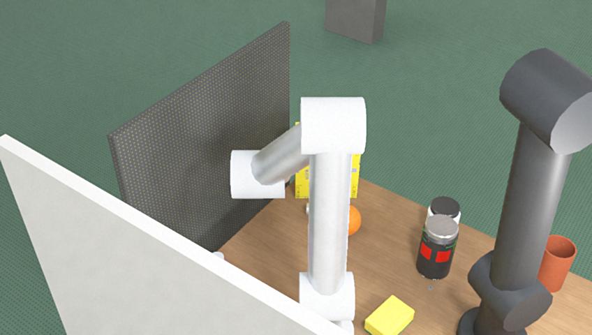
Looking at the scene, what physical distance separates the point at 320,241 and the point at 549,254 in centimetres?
56.0

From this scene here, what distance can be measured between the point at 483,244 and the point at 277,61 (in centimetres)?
68.9

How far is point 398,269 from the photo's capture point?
1493mm

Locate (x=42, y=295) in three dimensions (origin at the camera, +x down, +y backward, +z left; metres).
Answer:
(0.446, -2.213, 0.882)

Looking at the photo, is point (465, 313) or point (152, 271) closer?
point (152, 271)

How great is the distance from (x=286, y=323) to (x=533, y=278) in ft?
2.096

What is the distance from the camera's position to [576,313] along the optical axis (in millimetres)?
1401

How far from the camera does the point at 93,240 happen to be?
88.0 cm

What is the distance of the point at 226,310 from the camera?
0.755m

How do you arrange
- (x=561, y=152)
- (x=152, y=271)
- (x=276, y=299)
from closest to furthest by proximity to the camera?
(x=276, y=299) → (x=152, y=271) → (x=561, y=152)

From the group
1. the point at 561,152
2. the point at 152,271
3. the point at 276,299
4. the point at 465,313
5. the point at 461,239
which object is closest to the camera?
the point at 276,299

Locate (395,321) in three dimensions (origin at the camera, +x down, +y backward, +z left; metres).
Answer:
(0.324, -1.335, -0.209)

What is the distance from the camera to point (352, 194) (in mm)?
1668

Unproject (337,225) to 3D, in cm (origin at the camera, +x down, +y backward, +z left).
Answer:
(10.3, -113.1, -7.4)

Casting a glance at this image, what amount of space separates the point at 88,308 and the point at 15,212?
1.669 m

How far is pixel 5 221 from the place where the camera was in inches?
97.86

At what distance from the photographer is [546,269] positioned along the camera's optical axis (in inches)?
55.36

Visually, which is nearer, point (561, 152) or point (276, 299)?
point (276, 299)

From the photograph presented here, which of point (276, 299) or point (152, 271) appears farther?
point (152, 271)

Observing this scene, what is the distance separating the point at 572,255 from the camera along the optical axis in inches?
55.41

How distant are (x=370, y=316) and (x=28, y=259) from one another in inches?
59.51

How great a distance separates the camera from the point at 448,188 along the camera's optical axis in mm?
2653

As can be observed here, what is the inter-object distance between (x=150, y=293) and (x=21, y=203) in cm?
27.0
